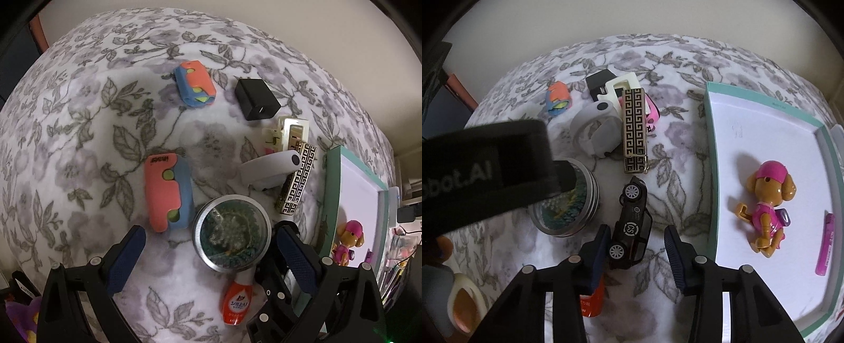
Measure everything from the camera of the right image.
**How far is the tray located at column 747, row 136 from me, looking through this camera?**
Around 5.8 inches.

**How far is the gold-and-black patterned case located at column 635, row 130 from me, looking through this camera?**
Around 5.4 inches.

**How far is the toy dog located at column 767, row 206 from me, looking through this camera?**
Around 3.8 inches.

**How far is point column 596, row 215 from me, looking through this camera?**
Around 5.8 inches.

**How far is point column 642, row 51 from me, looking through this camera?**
Around 9.3 inches.

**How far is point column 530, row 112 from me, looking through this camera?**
Around 9.0 inches.

